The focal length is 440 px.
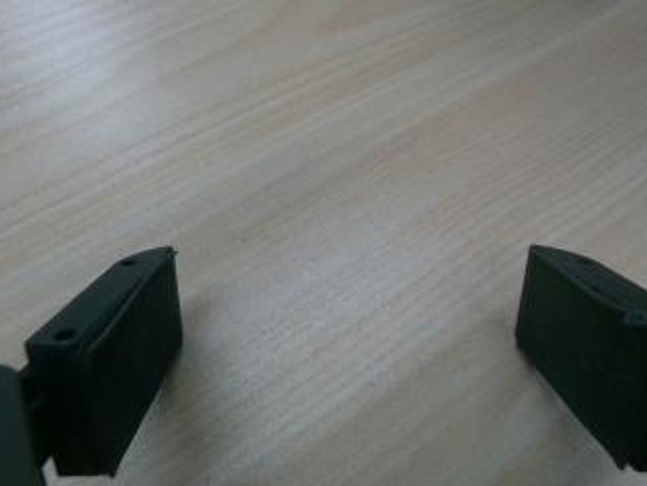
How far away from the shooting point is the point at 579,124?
0.14 metres

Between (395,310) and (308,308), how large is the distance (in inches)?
0.87

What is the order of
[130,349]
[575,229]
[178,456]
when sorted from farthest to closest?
[575,229] > [178,456] > [130,349]

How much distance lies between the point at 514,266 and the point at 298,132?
0.07 metres

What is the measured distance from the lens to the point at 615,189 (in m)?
0.13

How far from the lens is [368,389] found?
0.336 feet

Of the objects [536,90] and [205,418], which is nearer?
[205,418]

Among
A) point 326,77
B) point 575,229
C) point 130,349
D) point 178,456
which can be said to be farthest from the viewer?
point 326,77

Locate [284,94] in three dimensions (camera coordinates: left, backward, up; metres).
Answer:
(0.013, -0.145, 0.049)

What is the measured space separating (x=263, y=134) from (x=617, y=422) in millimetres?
112

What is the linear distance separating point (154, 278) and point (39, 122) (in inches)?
3.74

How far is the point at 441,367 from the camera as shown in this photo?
4.15 inches

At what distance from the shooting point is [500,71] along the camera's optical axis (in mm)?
154

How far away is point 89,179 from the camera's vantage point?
0.13m

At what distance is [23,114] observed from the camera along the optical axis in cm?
13.7

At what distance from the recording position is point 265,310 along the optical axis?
0.362 feet

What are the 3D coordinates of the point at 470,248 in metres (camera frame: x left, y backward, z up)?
(-0.040, -0.121, -0.001)

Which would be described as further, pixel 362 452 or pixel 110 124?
pixel 110 124

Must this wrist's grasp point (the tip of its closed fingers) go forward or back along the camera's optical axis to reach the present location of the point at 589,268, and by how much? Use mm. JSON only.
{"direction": "back", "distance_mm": 32}

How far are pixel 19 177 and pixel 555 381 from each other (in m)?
0.15

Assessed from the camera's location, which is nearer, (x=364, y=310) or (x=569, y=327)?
(x=569, y=327)

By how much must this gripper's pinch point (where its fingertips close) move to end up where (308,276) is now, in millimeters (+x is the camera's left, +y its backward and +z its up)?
(12, -1, -1)

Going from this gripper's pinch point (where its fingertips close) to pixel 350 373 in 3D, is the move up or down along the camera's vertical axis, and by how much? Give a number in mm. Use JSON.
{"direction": "down", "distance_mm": 23}

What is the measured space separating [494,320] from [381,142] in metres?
0.06

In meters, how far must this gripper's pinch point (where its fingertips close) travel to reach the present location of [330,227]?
0.02

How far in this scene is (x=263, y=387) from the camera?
0.334 ft

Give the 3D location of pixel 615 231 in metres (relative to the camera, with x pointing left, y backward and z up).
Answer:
(-0.083, -0.125, 0.003)
